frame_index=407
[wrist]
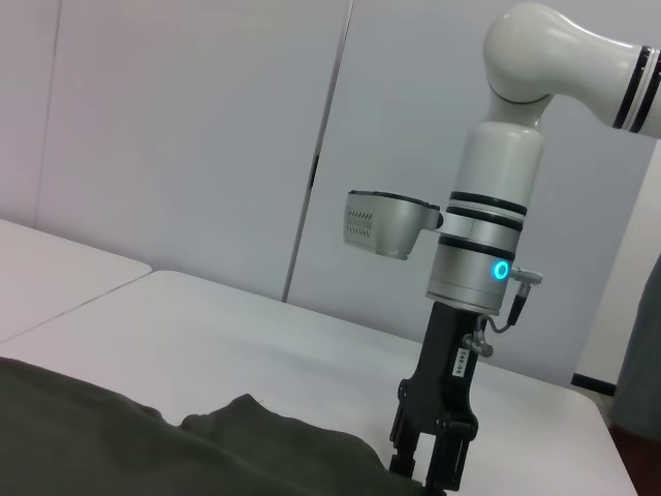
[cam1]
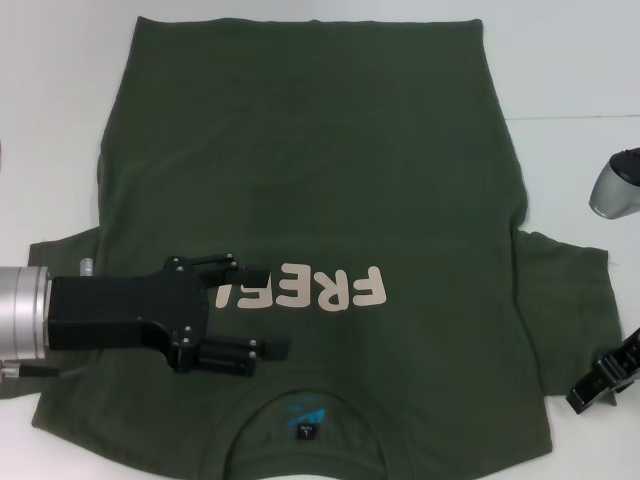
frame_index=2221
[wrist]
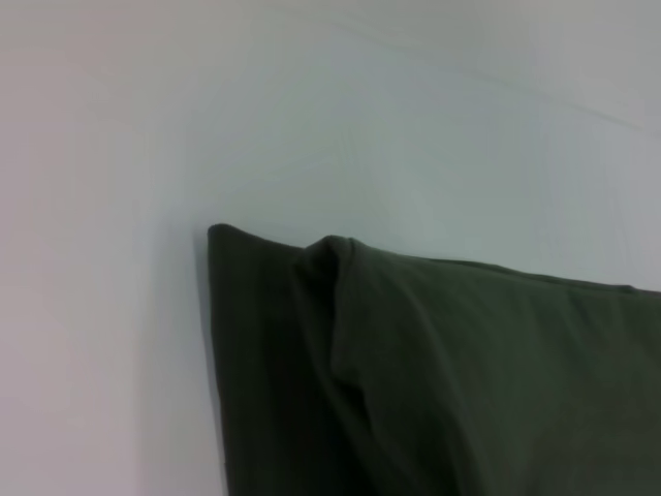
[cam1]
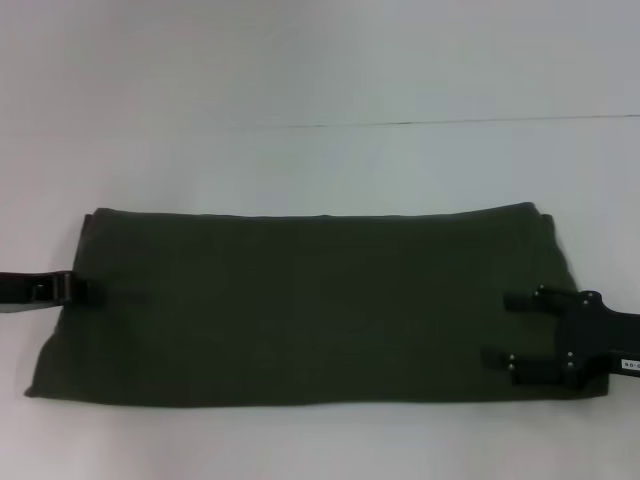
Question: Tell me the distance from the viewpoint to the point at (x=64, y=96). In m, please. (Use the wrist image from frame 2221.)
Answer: 0.24 metres.

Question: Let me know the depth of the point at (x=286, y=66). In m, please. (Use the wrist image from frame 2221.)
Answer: 0.32 metres, roughly.

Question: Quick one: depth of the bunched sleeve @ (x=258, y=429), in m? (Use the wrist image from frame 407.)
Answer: That's 0.51 metres.

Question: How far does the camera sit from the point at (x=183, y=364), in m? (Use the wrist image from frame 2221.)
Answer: Roughly 0.21 metres.

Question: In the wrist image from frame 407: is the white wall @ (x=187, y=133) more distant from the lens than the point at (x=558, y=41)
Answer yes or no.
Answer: Yes.

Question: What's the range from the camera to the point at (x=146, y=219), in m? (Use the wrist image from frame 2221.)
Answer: Approximately 0.23 metres.

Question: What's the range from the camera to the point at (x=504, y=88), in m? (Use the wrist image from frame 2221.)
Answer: About 0.44 metres from the camera.

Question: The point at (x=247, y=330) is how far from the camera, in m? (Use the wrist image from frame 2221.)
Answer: 0.23 metres or so.

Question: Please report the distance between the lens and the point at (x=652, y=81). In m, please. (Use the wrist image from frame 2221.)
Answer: Looks like 0.60 metres.

